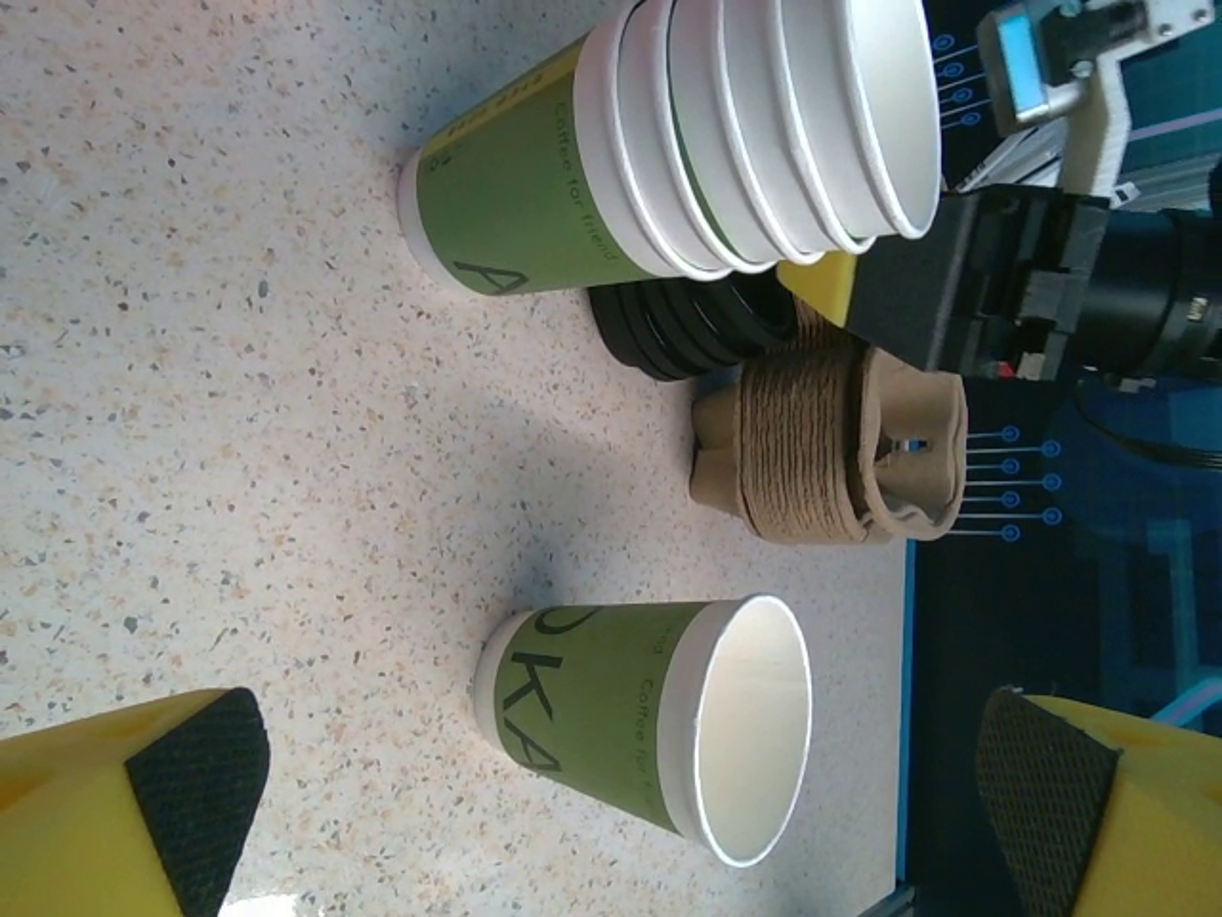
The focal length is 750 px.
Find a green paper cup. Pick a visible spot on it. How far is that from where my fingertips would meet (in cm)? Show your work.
Where the fingertips would meet: at (621, 730), depth ≈ 9.3 cm
Green paper cup: at (669, 711), depth ≈ 22.8 cm
Ahead = object depth - fingertip depth = 22.8 - 9.3 = 13.5 cm
Right of the fingertips ≈ 1.7 cm
Down from the fingertips ≈ 4.4 cm
Total distance = √(ahead² + right² + down²) = √(13.5² + 1.7² + 4.4²) = 14.3 cm
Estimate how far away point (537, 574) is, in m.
0.326
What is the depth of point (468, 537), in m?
0.296
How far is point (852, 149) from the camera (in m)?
0.174
